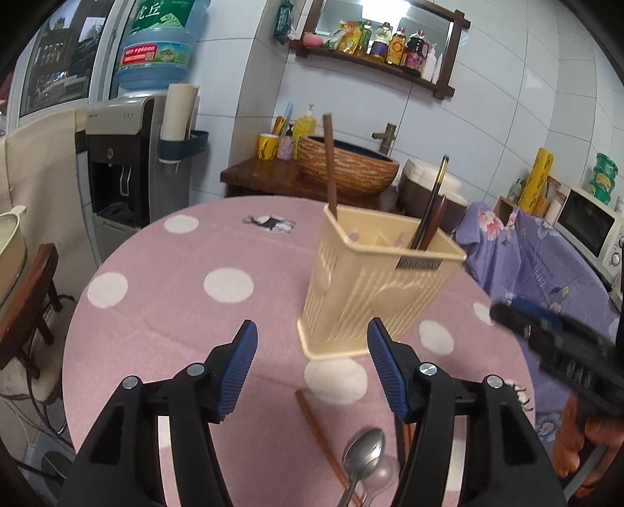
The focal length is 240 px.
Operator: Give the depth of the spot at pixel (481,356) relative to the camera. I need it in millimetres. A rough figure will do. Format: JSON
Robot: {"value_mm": 301}
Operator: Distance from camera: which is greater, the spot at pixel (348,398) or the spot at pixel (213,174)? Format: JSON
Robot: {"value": "spot at pixel (213,174)"}
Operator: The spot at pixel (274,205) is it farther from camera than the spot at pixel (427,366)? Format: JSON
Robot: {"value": true}
